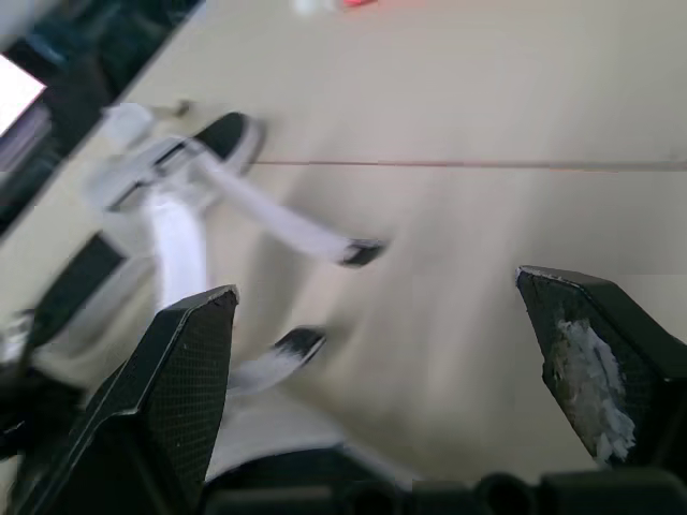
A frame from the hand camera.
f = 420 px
- What distance separates pixel (x=261, y=151) from the camera? Measure in mm.
- About 377 millimetres.
- Where along the depth axis is pixel (x=500, y=173), counting from the camera? Measure in mm.
- About 230 millimetres.
- 33 millimetres: is pixel (x=175, y=461) farther than that from the camera? Return a boolean.
- True
